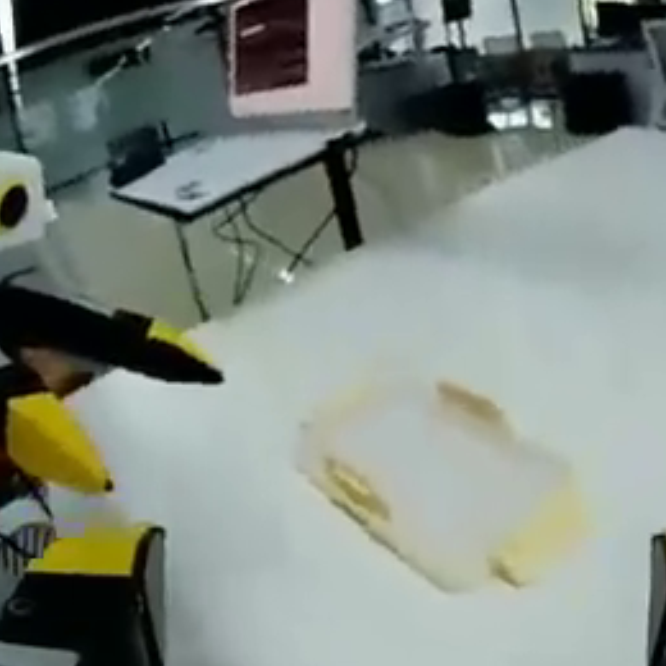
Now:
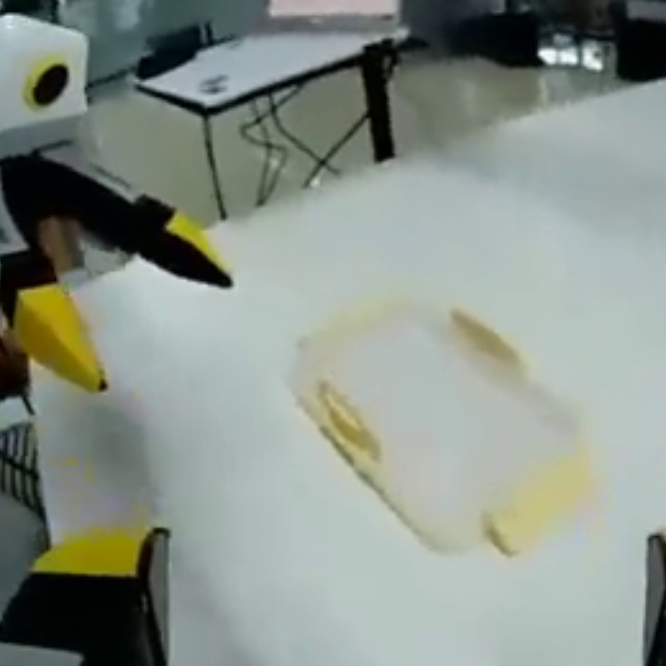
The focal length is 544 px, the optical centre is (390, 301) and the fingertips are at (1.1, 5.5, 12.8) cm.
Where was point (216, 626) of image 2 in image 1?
out of view
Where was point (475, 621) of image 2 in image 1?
[493, 648]
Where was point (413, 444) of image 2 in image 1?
[417, 503]
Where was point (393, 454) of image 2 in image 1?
[400, 514]
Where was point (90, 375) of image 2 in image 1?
[95, 476]
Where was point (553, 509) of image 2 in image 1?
[554, 543]
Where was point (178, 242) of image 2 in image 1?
[162, 346]
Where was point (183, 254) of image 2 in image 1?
[168, 358]
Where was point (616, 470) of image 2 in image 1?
[607, 504]
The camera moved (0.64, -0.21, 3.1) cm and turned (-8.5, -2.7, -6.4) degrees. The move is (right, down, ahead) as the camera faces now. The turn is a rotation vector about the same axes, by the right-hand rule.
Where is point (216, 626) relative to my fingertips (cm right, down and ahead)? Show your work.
Same point in image 1: out of view, so can't triangulate
Depth ≈ 20.9 cm
Right of the camera ≈ -8.0 cm
Down from the camera ≈ 15.0 cm
From the fingertips = (right, down, depth) - fingertips = (-8.0, 15.0, 20.9) - (1.1, 5.5, 12.8) = (-9.1, 9.5, 8.1) cm
Between the fingers? no
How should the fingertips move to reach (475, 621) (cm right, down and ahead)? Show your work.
Same point in image 1: (493, 648)
Lens distortion: too large to triangulate
Depth ≈ 20.2 cm
Right of the camera ≈ 3.6 cm
Down from the camera ≈ 13.7 cm
From the fingertips = (right, down, depth) - fingertips = (3.6, 13.7, 20.2) - (1.1, 5.5, 12.8) = (2.5, 8.2, 7.4) cm
Between the fingers? no
